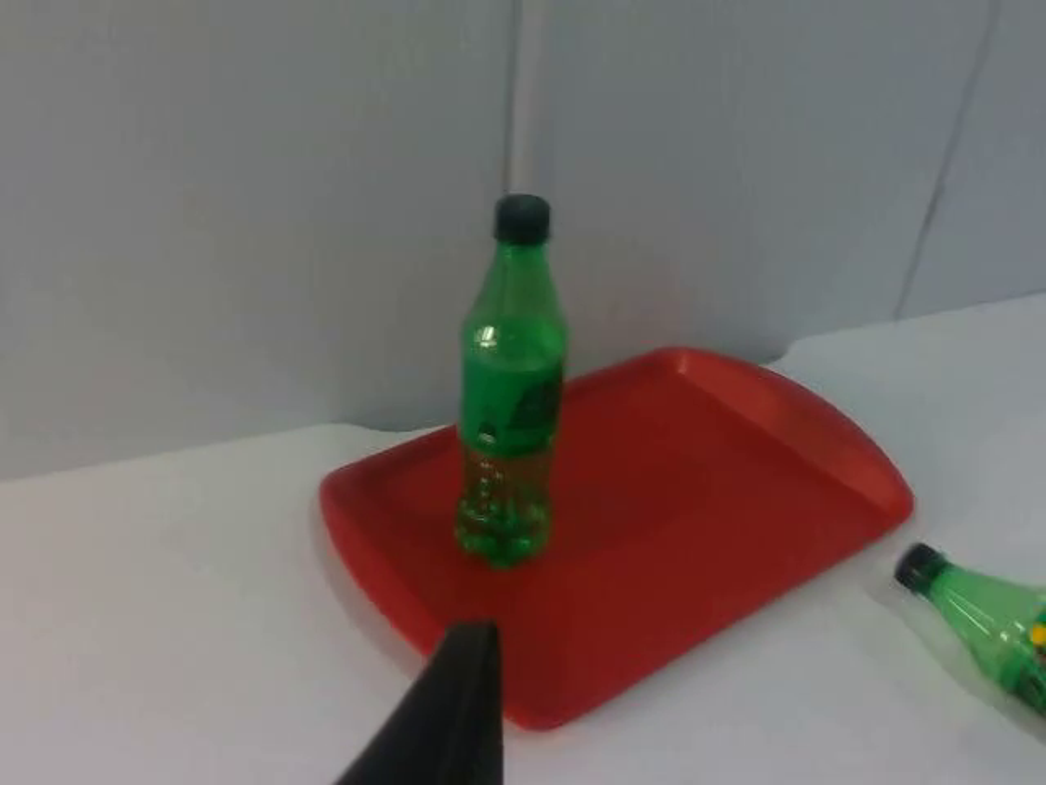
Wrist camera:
Input: Estimate the width of the bottle seen at (514, 331): is it below 0.03 m?
Output: Nope.
Input: vertically in the picture, does the bottle seen at (514, 331) go down or up to reach the tray seen at (713, 483)?
Output: Down.
Input: What horizontal direction, left or right, takes the tray seen at (713, 483) to the bottle seen at (514, 331) in this picture?
Output: Left.
